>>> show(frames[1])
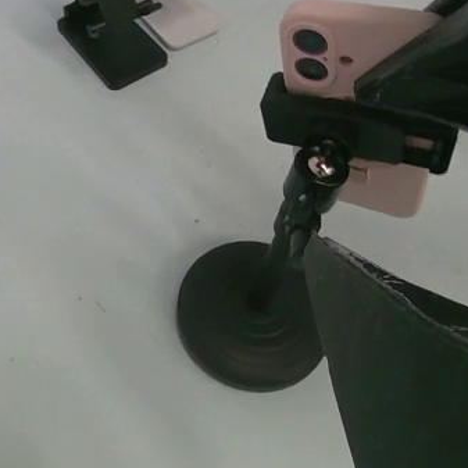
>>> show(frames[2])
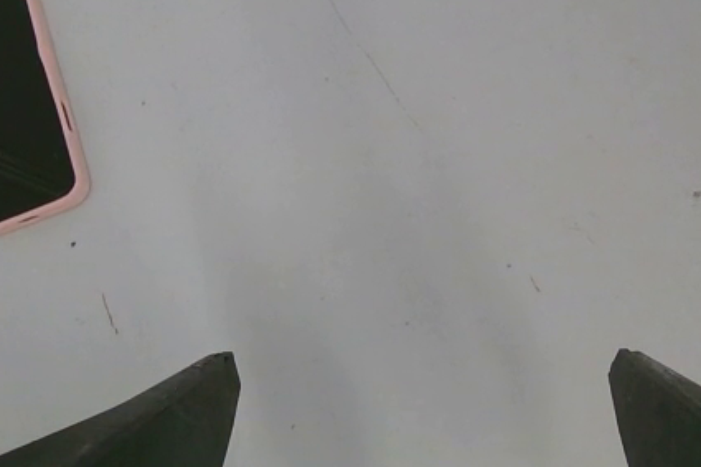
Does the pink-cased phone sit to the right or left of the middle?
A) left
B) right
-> A
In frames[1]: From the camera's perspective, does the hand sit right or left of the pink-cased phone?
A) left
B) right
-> A
